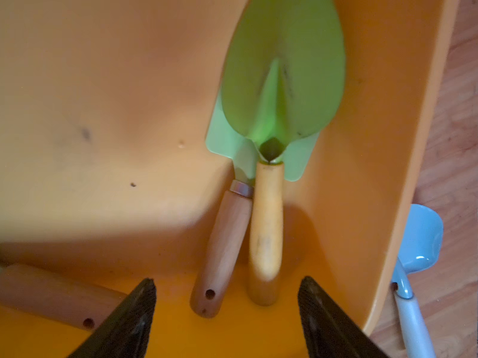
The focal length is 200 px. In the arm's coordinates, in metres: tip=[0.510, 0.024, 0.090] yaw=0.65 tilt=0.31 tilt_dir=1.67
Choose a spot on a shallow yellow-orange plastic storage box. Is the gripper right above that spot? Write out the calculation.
Shallow yellow-orange plastic storage box: at (71, 86)
Where the gripper would land: (218, 239)
Error right in the picture ≈ -0.086 m
Error up in the picture ≈ 0.092 m
Picture right, in the arm's axes = (cos(yaw), sin(yaw)) = (cos(0.65), sin(0.65)) = (0.796, 0.605)
Picture up, in the arm's axes = (-sin(yaw), cos(yaw)) = (-0.605, 0.796)
Move = error right × picture right + error up × picture up = -0.086 × (0.796, 0.605) + 0.092 × (-0.605, 0.796) = (-0.124, 0.021) m
New position = tip + move = (0.510, 0.024) + (-0.124, 0.021) = (0.386, 0.045) m
Length of the move = √((-0.124)² + 0.021²) = 0.126 m
Lined up (within 0.02 m)? 0.126 ≥ 0.02, so no
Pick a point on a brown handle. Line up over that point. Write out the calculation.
Brown handle: at (221, 247)
Where the gripper would land: (218, 239)
Error right in the picture ≈ 0.002 m
Error up in the picture ≈ -0.005 m
Picture right, in the arm's axes = (cos(yaw), sin(yaw)) = (cos(0.65), sin(0.65)) = (0.796, 0.605)
Picture up, in the arm's axes = (-sin(yaw), cos(yaw)) = (-0.605, 0.796)
Move = error right × picture right + error up × picture up = 0.002 × (0.796, 0.605) + (-0.005) × (-0.605, 0.796) = (0.005, -0.003) m
New position = tip + move = (0.510, 0.024) + (0.005, -0.003) = (0.515, 0.021) m
Length of the move = √(0.005² + (-0.003)²) = 0.006 m
Lined up before the move (within 0.02 m)? 0.006 < 0.02, so yes
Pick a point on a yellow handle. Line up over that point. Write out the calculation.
Yellow handle: at (266, 223)
Where the gripper would land: (218, 239)
Error right in the picture ≈ 0.032 m
Error up in the picture ≈ 0.012 m
Picture right, in the arm's axes = (cos(yaw), sin(yaw)) = (cos(0.65), sin(0.65)) = (0.796, 0.605)
Picture up, in the arm's axes = (-sin(yaw), cos(yaw)) = (-0.605, 0.796)
Move = error right × picture right + error up × picture up = 0.032 × (0.796, 0.605) + 0.012 × (-0.605, 0.796) = (0.018, 0.029) m
New position = tip + move = (0.510, 0.024) + (0.018, 0.029) = (0.528, 0.053) m
Length of the move = √(0.018² + 0.029²) = 0.034 m
Lined up before the move (within 0.02 m)? 0.034 ≥ 0.02, so no
